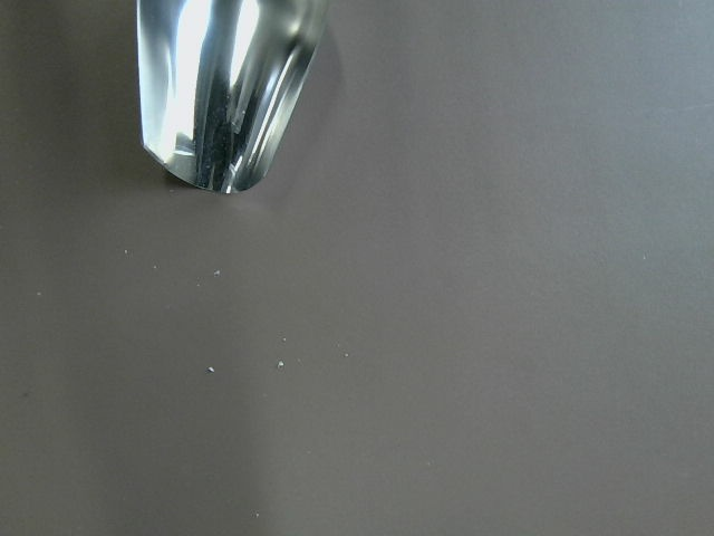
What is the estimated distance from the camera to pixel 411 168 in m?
0.300

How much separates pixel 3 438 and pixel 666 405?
384 millimetres

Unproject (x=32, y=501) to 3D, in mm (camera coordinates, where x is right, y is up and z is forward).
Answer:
(-186, -135, 294)

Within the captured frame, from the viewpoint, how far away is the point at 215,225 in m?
0.297

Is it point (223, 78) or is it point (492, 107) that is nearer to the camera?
point (223, 78)

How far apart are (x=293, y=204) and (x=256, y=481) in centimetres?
16.1

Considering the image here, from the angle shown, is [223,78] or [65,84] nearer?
[223,78]

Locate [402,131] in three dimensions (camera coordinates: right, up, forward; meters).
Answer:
(0.025, 0.078, 0.299)

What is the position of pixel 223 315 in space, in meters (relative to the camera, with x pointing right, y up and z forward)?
(-0.078, -0.028, 0.297)

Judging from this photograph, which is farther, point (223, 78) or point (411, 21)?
point (411, 21)

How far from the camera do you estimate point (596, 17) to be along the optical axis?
30.3 cm

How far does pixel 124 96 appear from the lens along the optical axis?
29.7cm

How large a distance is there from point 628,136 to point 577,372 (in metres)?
0.142

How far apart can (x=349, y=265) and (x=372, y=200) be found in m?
0.040

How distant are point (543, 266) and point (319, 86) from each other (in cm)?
16.7

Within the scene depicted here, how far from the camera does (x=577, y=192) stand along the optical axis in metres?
0.302

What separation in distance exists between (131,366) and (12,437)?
7.8 centimetres

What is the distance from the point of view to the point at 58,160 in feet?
0.970

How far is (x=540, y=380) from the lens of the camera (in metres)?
0.301

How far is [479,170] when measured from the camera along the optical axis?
0.301 m

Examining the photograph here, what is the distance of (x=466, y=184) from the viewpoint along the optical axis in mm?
301
